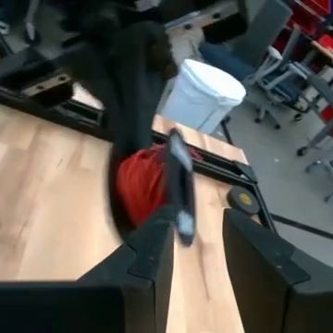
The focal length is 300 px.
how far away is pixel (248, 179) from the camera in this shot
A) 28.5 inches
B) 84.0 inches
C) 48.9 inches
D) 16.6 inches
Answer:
A)
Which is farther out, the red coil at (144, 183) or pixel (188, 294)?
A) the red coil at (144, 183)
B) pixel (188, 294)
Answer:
B)
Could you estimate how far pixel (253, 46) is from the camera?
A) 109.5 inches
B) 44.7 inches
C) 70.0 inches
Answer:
A)
